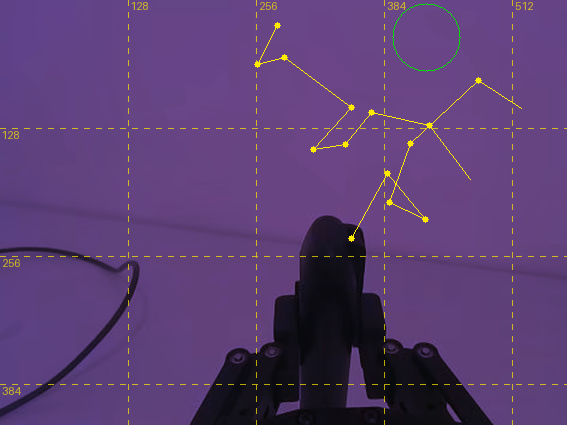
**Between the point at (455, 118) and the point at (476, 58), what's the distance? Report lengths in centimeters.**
5.8 centimetres

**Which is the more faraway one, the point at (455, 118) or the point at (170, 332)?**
The point at (455, 118)

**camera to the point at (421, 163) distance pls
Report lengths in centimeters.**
48.6 centimetres

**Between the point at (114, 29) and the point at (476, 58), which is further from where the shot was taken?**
The point at (114, 29)

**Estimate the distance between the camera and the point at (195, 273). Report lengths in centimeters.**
46.3 centimetres

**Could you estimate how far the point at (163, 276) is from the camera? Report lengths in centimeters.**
45.8 centimetres

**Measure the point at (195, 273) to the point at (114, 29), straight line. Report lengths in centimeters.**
27.9 centimetres

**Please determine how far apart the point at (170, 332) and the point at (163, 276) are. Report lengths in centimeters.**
8.3 centimetres

